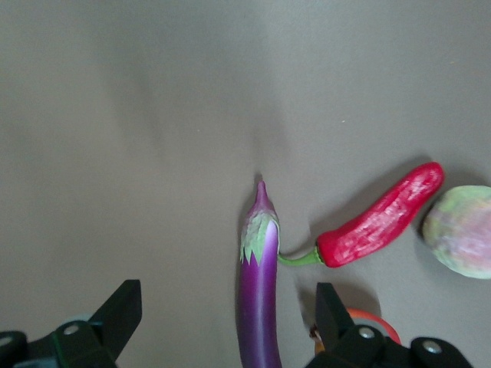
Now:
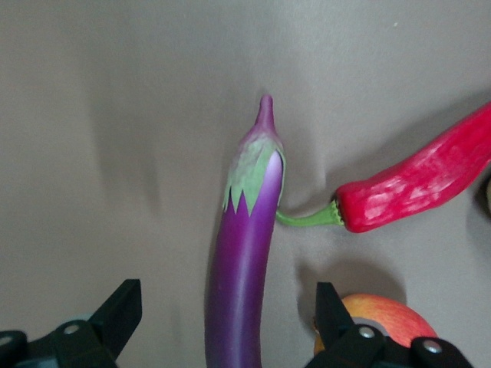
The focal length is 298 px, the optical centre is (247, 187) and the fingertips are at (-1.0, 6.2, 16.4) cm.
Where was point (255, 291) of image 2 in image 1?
[269, 315]
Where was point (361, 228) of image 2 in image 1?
[335, 266]
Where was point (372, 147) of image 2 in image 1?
[339, 204]
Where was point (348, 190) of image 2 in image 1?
[323, 240]
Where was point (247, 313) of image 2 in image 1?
[266, 330]
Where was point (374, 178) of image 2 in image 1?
[340, 229]
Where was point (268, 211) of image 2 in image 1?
[271, 260]
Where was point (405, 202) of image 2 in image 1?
[362, 246]
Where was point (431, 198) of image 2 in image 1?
[379, 242]
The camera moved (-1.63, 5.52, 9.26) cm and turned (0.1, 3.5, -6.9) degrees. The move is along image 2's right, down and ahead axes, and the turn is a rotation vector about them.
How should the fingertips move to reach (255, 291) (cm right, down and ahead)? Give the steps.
Match in image 1: (269, 315)
Lens distortion: small
With the camera's turn undone = (269, 315) rotated by (-0.1, -3.5, 6.9) degrees = (235, 316)
Parallax in y = 316 − 291 = 25 px
Pixels from centre = 316 − 187 = 129 px
Depth = (focal length × move down − pixels from centre × move ahead) / parallax = (298 × 5.52 − 129 × 9.26) / 25 = (1644.96 − 1194.54) / 25 = 450.42 / 25 = 18.0 cm
Right of the camera = (x − centre x) × depth / focal length = (255 − 247) × 18.0 / 298 = 0.5 cm
Down from the camera = (y − centre y) × depth / focal length = (291 − 187) × 18.0 / 298 = 6.3 cm
Offset = (right, down, depth) − fingertips = (0.5, 6.3, 18.0) − (-1.0, 6.2, 16.4) = (1.5, 0.1, 1.6) cm
Would the fingertips close on that exact spot? no
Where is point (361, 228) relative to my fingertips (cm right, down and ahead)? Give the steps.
Match in image 1: (335, 266)
Lens distortion: small
With the camera's turn undone = (335, 266) rotated by (-0.1, -3.5, 6.9) degrees = (306, 274)
Parallax in x = 306 − 361 = -55 px
Pixels from centre = 306 − 247 = 59 px
Depth = (focal length × move right − pixels from centre × move ahead) / parallax = (298 × (-1.63) − 59 × 9.26) / (-55) = (-485.74 − 546.34) / (-55) = -1032.08 / (-55) = 18.8 cm
Right of the camera = (x − centre x) × depth / focal length = (361 − 247) × 18.8 / 298 = 7.2 cm
Down from the camera = (y − centre y) × depth / focal length = (228 − 187) × 18.8 / 298 = 2.6 cm
Offset = (right, down, depth) − fingertips = (7.2, 2.6, 18.8) − (-1.0, 6.2, 16.4) = (8.2, -3.6, 2.4) cm
Would the fingertips close on that exact spot? no
